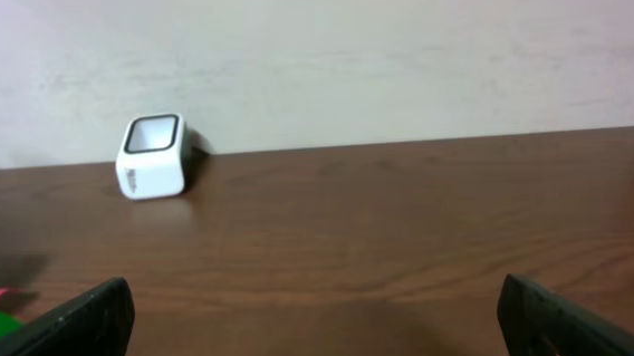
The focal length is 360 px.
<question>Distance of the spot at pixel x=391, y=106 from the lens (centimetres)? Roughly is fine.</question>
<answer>58 centimetres</answer>
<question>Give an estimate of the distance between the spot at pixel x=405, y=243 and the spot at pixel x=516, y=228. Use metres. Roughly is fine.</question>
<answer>0.12 metres</answer>
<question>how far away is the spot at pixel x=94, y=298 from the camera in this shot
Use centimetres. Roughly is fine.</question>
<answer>8 centimetres</answer>
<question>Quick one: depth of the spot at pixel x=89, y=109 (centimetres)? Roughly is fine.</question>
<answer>58 centimetres</answer>
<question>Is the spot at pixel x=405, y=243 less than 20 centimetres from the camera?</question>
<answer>No</answer>
